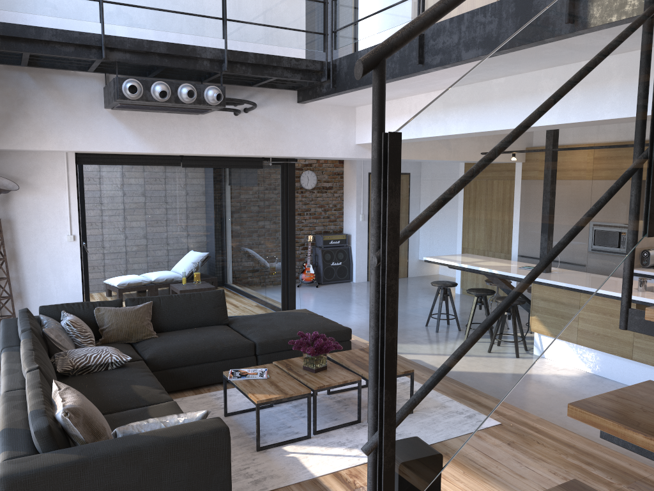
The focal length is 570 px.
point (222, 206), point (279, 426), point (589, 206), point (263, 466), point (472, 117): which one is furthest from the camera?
point (222, 206)

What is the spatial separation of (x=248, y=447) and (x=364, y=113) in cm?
437

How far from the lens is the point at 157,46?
5.05 meters

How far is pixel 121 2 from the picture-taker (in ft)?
15.9

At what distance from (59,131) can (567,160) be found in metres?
5.26

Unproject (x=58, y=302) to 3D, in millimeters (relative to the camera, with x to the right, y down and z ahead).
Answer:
(-2809, 500, 5923)

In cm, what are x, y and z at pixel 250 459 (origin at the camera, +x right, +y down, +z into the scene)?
(-49, 131, 362)

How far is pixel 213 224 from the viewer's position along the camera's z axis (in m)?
7.10

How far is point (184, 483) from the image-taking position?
2.69 meters

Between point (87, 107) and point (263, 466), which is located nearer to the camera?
point (263, 466)

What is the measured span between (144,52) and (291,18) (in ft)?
4.93

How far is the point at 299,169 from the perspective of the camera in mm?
10675

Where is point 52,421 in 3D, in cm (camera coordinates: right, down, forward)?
(-127, 78, 263)

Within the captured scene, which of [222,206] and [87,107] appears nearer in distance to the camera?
[87,107]

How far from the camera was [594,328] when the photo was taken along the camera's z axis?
5725 mm

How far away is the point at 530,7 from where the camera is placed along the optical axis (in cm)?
366

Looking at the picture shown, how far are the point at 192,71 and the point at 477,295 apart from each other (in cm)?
510

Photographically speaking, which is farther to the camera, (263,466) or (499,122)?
(263,466)

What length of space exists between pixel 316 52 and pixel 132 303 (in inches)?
158

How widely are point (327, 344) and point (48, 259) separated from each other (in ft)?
11.1

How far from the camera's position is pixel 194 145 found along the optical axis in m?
6.04

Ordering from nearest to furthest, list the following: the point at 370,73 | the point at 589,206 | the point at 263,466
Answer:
the point at 589,206 < the point at 263,466 < the point at 370,73

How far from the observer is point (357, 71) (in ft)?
3.31
